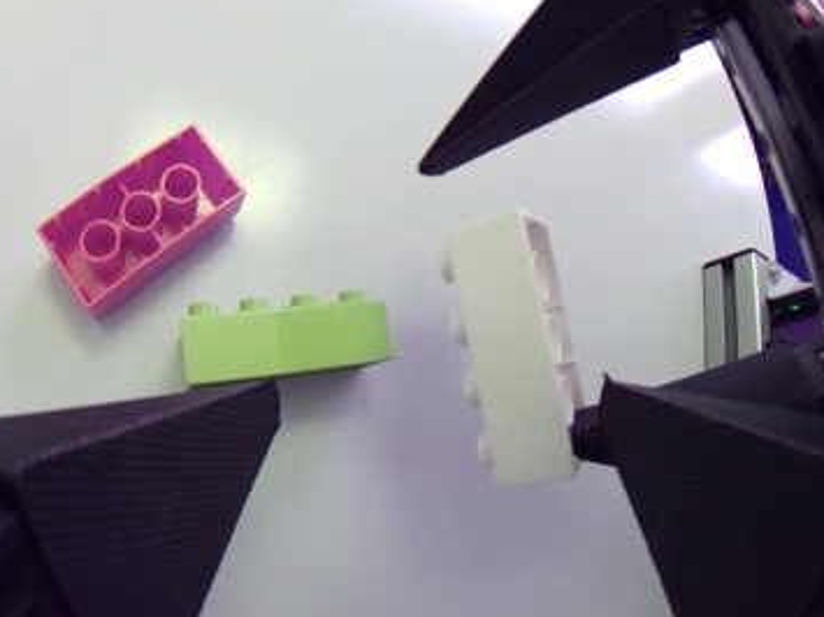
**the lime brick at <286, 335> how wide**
About 2.1 cm, judging by the image.

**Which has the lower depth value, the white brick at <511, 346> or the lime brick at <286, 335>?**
Closer: the white brick

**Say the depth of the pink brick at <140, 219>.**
14.9 cm from the camera.

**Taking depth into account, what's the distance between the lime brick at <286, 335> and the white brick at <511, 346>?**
roughly 6.6 cm

